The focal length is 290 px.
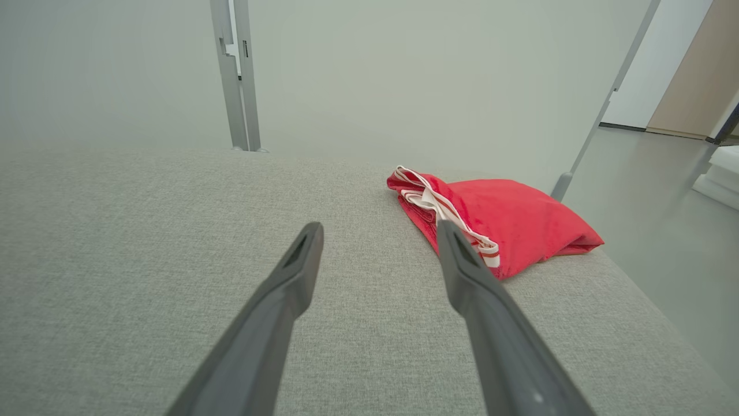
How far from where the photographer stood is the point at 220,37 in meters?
0.641

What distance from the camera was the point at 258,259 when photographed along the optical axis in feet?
0.814

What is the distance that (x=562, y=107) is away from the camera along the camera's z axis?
78.5 centimetres

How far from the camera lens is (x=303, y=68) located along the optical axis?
2.267 ft

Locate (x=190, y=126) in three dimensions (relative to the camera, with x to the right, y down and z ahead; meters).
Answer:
(-0.470, -0.215, 0.747)

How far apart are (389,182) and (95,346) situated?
0.304 meters

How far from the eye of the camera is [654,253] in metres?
1.257

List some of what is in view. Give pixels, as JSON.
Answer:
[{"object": "floor", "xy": [664, 231]}]

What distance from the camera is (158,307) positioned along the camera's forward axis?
7.92 inches

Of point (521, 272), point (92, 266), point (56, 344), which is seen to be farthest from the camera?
point (521, 272)

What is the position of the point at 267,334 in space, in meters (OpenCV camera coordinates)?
(-0.023, 0.029, 0.065)

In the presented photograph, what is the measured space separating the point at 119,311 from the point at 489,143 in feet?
2.856

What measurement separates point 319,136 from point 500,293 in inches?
29.96

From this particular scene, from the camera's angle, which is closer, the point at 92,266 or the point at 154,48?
the point at 92,266

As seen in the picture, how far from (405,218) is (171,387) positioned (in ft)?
0.815

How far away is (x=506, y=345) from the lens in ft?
0.206

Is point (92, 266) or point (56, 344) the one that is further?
point (92, 266)

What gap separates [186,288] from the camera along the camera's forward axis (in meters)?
0.217
